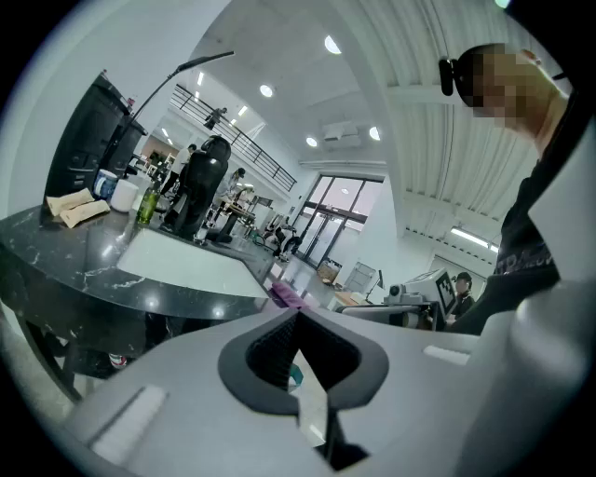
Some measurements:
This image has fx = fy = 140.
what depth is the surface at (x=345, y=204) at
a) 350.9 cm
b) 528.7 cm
b
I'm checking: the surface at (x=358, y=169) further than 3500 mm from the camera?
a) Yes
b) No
a
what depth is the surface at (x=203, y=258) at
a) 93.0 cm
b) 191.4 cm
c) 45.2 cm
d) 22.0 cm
c
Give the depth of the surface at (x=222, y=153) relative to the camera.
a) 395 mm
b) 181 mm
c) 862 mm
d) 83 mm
c
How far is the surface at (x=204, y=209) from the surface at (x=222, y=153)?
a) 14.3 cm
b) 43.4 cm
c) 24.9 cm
b
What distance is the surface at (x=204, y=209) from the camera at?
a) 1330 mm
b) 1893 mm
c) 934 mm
c
